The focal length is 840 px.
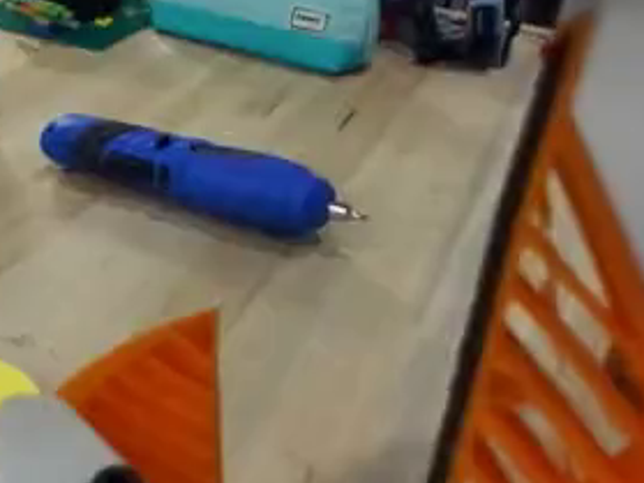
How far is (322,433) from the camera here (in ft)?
1.289

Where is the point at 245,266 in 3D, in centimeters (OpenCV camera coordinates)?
(-4.6, 1.5, 50.3)

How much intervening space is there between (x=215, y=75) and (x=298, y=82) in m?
0.074

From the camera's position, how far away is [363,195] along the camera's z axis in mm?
595

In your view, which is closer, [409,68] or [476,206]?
[476,206]

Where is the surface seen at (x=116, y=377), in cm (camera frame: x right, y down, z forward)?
(-3.4, 2.3, 13.6)

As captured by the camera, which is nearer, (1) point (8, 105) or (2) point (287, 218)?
(2) point (287, 218)

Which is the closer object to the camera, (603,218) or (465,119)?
(603,218)

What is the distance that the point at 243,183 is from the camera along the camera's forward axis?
0.518 meters

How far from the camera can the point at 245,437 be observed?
38.4cm

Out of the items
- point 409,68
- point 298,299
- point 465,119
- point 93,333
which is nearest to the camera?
point 93,333

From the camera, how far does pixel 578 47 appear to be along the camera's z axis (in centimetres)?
11.7

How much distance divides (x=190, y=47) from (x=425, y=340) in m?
0.451

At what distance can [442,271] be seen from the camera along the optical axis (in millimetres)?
523

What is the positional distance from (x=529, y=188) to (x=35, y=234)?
0.433 meters

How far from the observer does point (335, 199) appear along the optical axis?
1.738 ft

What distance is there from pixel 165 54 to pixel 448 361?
1.516 feet

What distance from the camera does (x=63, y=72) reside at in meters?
0.725

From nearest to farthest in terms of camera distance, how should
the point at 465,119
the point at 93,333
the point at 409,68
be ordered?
the point at 93,333 → the point at 465,119 → the point at 409,68

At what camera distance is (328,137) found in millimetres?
669

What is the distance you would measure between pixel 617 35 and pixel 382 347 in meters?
0.352

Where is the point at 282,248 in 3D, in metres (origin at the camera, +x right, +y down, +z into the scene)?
(-0.025, 0.005, 0.526)

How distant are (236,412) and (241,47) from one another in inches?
19.11
